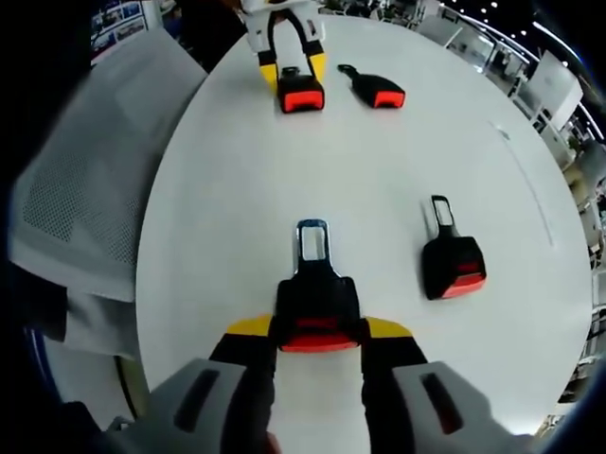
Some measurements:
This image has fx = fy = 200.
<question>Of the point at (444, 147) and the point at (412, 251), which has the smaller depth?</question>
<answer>The point at (412, 251) is nearer.</answer>
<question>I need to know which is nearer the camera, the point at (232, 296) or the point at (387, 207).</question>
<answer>The point at (232, 296).</answer>
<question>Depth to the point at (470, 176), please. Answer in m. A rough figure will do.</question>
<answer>Approximately 0.18 meters.</answer>
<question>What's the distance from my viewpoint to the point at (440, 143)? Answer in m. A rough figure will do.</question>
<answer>Close to 0.20 meters.</answer>
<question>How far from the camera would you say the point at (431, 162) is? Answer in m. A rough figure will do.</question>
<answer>Depth: 0.18 meters.</answer>
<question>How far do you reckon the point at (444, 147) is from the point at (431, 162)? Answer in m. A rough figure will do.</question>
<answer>It's about 0.05 meters.</answer>
